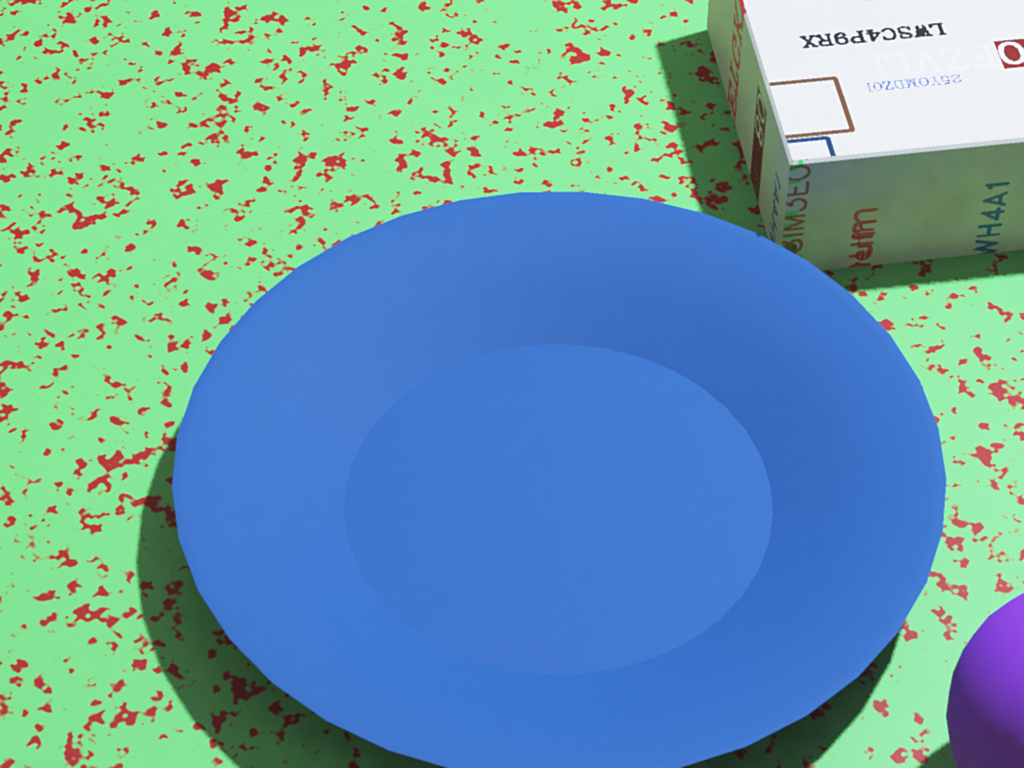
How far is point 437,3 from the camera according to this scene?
740mm

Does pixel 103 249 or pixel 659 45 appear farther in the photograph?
pixel 659 45

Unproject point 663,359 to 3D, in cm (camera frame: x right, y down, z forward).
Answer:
(3.7, -0.6, 64.3)

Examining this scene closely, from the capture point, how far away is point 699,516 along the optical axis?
2.004 ft

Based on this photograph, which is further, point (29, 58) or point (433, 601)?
point (29, 58)

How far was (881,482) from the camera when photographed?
60.4cm

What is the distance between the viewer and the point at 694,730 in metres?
0.556

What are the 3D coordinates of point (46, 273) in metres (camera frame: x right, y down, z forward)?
(-0.117, -0.028, 0.670)

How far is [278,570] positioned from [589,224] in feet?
0.416

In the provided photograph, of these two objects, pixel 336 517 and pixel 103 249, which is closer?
pixel 336 517

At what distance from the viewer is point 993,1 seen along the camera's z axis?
679 mm

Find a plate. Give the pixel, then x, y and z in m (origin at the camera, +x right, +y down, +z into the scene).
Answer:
[559,484], at (0.011, 0.023, 0.617)

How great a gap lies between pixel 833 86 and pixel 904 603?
0.482 ft

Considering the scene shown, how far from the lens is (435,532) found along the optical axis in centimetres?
60.8

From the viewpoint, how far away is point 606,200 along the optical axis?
2.163 ft

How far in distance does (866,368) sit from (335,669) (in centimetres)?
14.8

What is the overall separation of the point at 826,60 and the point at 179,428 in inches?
7.28

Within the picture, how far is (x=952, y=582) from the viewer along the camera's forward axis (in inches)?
23.73
